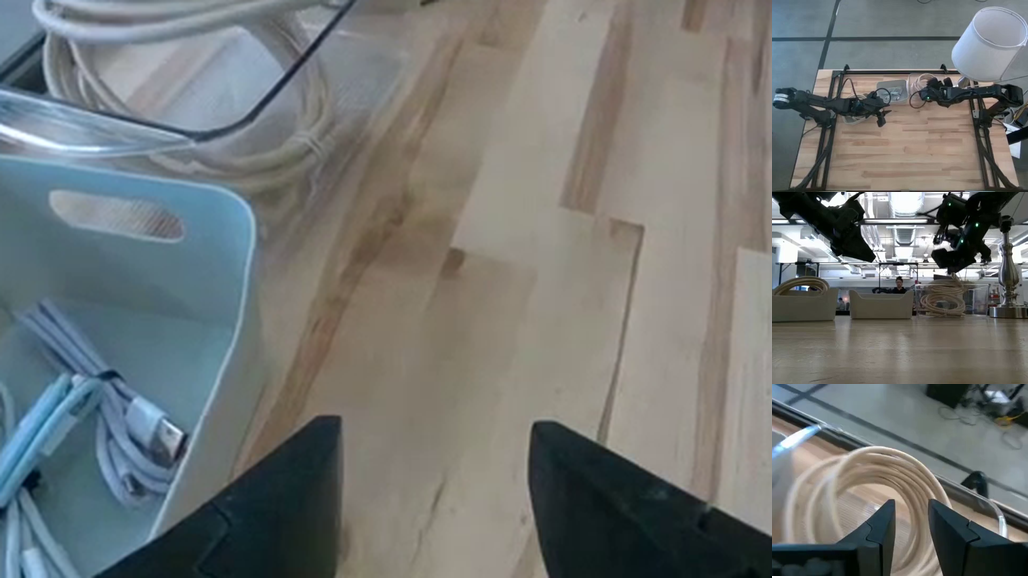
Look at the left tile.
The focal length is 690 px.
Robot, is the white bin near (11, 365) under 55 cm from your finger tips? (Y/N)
Y

